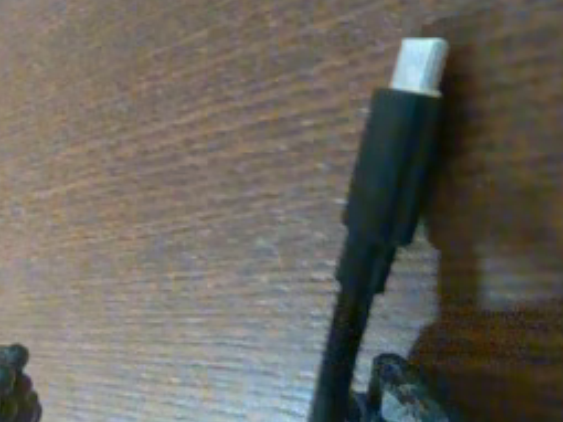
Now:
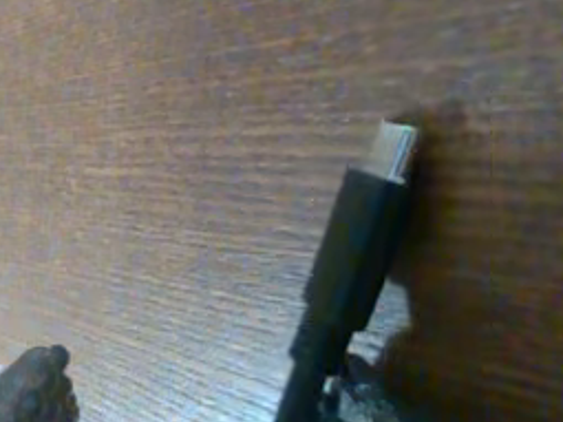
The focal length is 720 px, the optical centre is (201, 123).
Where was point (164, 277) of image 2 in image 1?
[120, 275]
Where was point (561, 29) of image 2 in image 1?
out of view
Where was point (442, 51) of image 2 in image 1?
[333, 12]
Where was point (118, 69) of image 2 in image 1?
[54, 94]
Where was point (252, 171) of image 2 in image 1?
[188, 154]
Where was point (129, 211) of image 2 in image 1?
[79, 222]
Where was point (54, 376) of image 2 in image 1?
on the gripper
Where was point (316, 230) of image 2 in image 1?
[251, 192]
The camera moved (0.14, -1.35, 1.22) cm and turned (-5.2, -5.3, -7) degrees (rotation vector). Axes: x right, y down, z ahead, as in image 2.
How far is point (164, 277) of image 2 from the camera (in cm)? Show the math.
Same point in image 1: (120, 275)
Lens distortion: small
Without the rotation = (120, 275) rotated by (5.2, 5.3, 7) degrees = (174, 200)
Parallax in y = 200 − 277 = -77 px
Pixels from centre = 200 − 123 = 77 px
Depth = (focal length × move down − pixels from centre × move ahead) / parallax = (720 × (-1.35) − 77 × 1.22) / (-77) = (-972 − 93.94) / (-77) = -1065.94 / (-77) = 13.8 cm
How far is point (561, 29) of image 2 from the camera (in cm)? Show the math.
Same point in image 1: out of view, so can't triangulate
Estimated depth ≈ 7.5 cm
